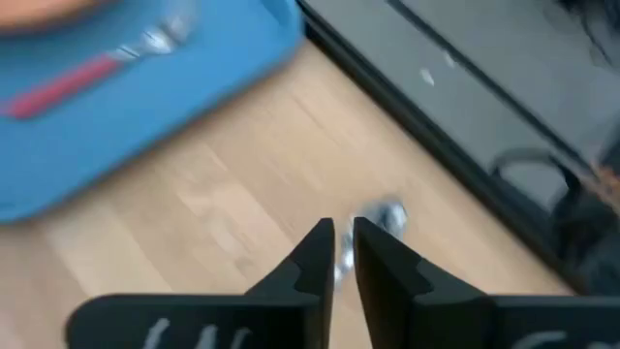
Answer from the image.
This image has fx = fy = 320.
Which vertical direction, in this photo, should the gripper move to close the distance between itself and the red handle near (x=48, y=95)?
up
Looking at this photo, which direction (right or left) should the gripper shift to avoid the tray near (x=63, y=146)?
right
Is the red handle near (x=48, y=95) located left or right of the gripper in the camera view?
left
